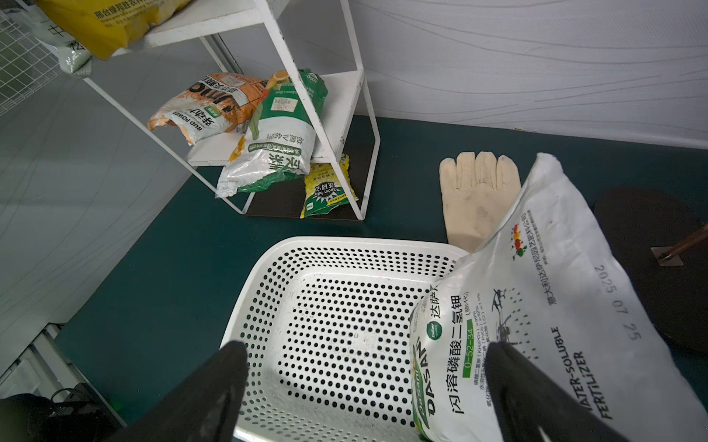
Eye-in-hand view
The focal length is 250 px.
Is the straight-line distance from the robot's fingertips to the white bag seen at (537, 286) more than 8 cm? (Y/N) Y
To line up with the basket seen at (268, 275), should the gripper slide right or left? left
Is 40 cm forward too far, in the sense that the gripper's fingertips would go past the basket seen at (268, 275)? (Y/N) Y
